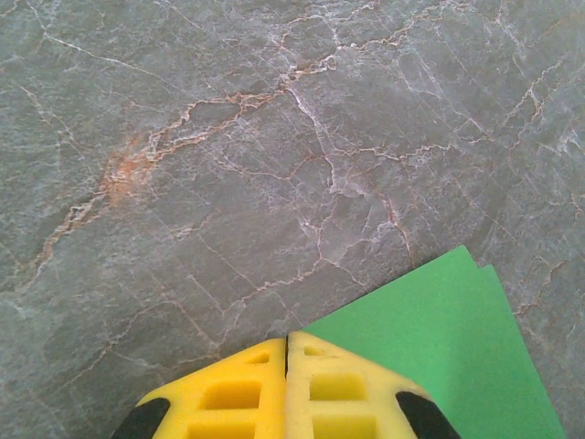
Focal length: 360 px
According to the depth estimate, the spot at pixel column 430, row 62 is 6 inches from the camera.
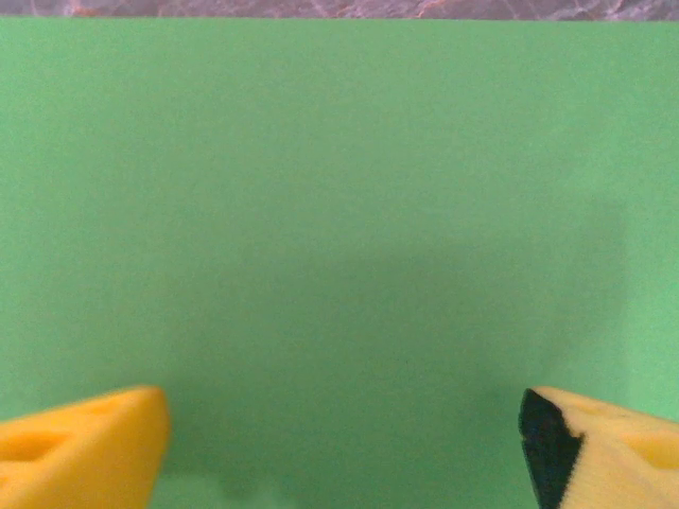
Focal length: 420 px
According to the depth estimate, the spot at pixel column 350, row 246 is 4 inches from the camera.
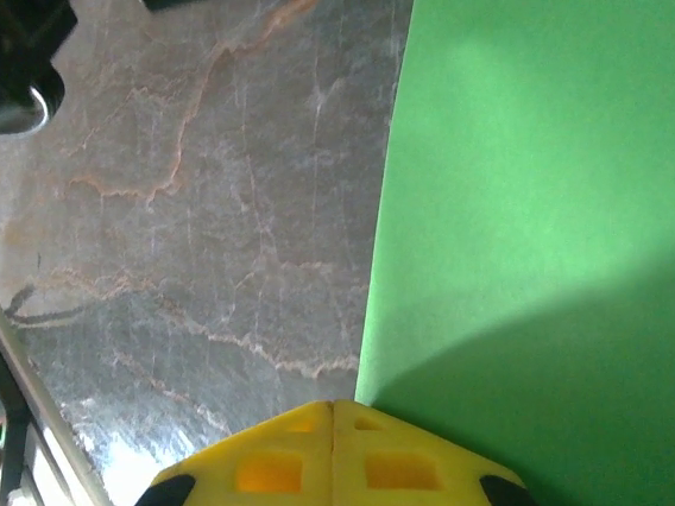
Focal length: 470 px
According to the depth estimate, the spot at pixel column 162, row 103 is 6 inches from the camera.
